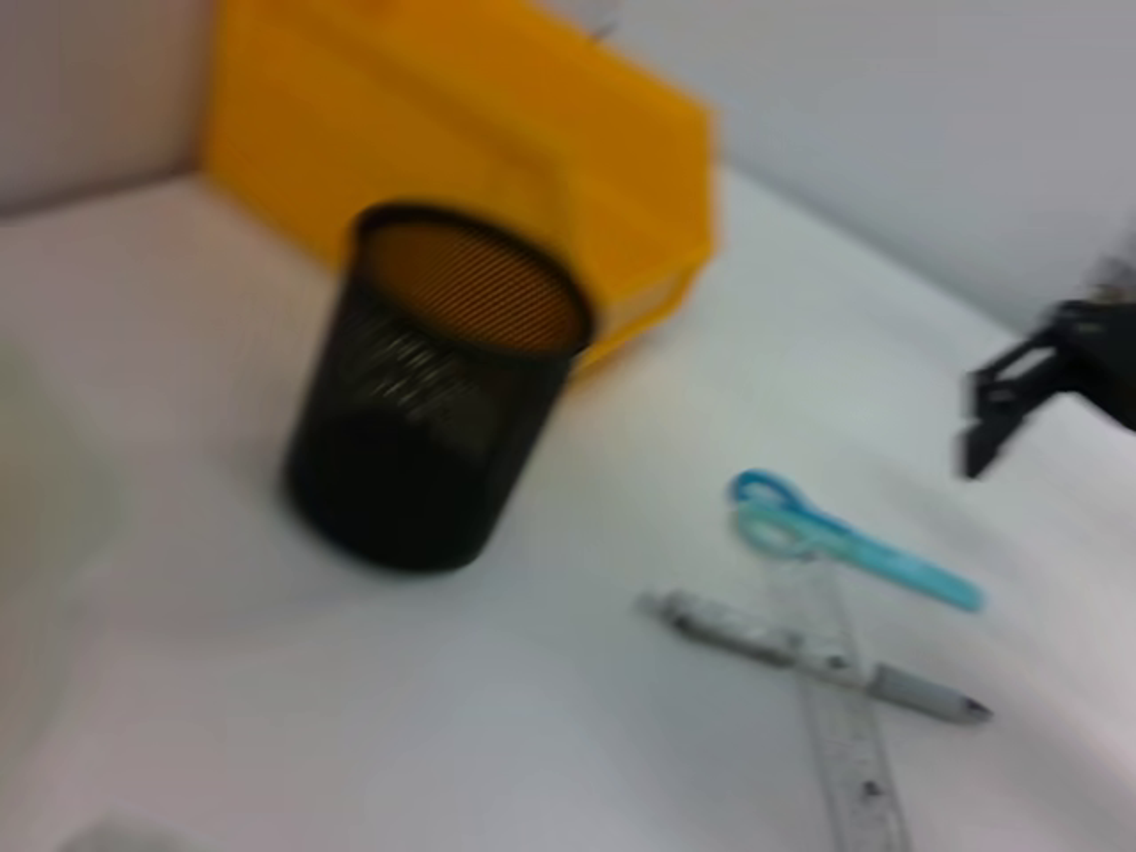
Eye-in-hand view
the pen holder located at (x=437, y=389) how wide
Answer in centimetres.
7.4
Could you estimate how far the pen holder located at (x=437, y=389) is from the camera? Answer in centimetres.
31.9
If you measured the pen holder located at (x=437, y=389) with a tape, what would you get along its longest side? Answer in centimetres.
12.2
